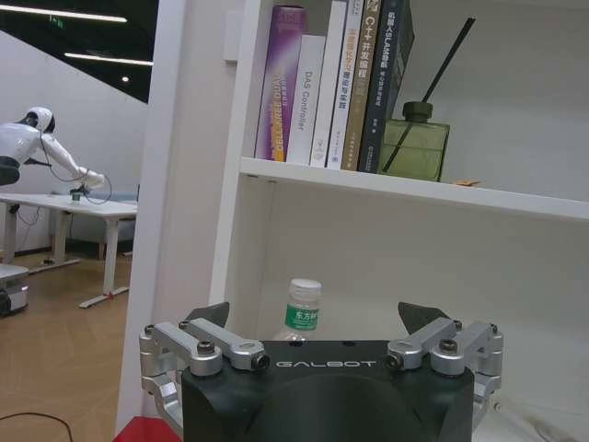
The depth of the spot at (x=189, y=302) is seventy centimetres.
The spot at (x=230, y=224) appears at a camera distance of forty-two centimetres.
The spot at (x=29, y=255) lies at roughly three hundred eighty centimetres from the camera.
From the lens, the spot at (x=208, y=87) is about sixty-seven centimetres away.
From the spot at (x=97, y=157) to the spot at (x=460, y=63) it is four hundred sixty-three centimetres.
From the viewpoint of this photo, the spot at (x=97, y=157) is four hundred thirty-five centimetres away.
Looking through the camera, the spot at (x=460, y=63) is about sixty centimetres away.
